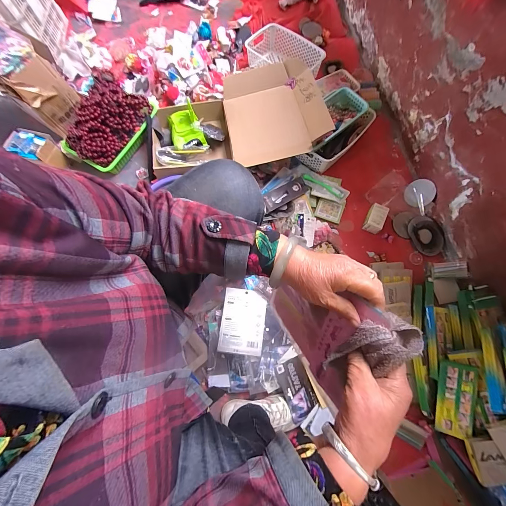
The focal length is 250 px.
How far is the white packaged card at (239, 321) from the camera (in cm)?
71.0
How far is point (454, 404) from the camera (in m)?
0.599
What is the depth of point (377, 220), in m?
0.813
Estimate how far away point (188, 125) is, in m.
0.893
